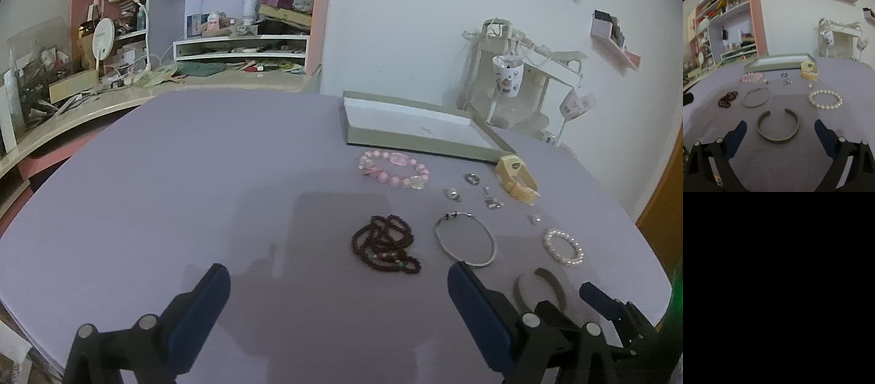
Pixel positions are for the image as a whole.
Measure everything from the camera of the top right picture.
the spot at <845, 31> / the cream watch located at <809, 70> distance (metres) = 0.592
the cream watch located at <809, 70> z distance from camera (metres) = 0.288
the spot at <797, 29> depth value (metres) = 0.740
